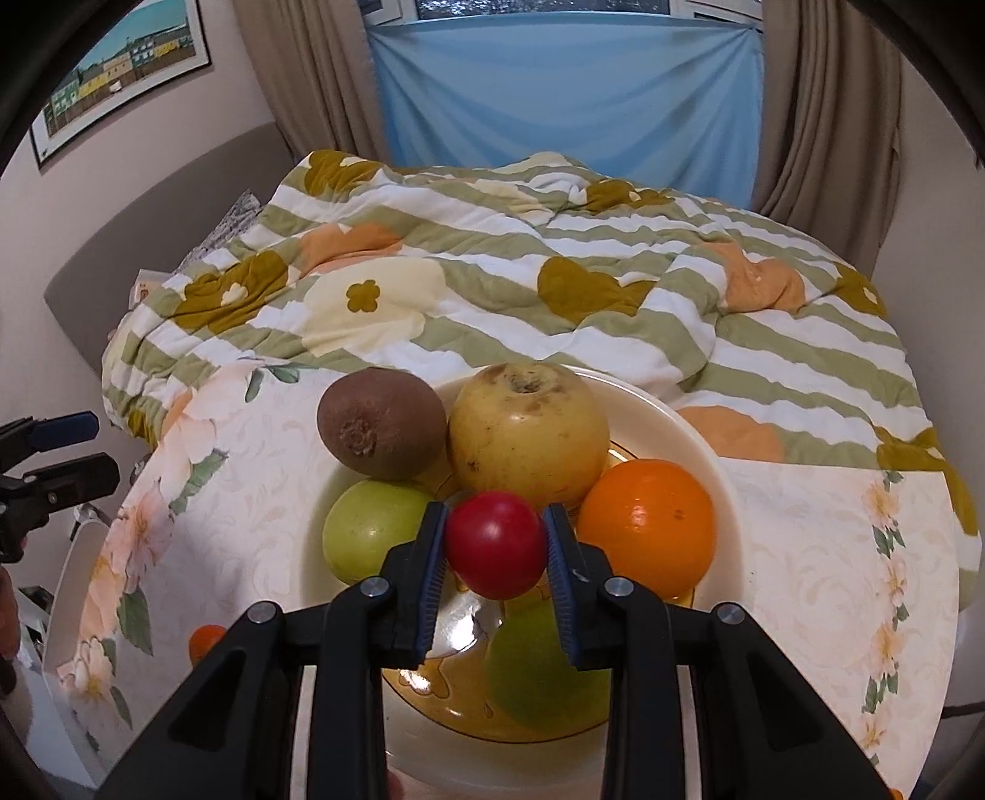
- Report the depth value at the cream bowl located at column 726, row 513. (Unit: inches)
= 5.4
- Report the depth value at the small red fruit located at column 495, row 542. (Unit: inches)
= 3.9
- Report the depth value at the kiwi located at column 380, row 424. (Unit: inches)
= 5.1
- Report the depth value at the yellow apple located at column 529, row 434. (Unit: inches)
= 5.4
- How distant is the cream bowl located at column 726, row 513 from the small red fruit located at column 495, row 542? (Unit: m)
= 0.108
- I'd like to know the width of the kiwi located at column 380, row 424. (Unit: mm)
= 52
